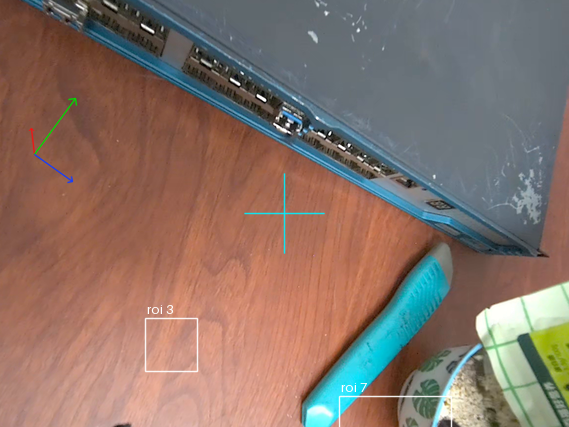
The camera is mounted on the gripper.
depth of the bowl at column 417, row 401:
20.1 cm
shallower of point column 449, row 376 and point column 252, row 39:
Point column 252, row 39
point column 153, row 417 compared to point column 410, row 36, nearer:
Point column 153, row 417
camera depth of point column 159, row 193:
16.6 cm
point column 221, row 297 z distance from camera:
17.7 cm
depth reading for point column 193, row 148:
17.5 cm
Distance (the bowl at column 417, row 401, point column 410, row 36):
20.3 cm
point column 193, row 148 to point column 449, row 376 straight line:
18.8 cm
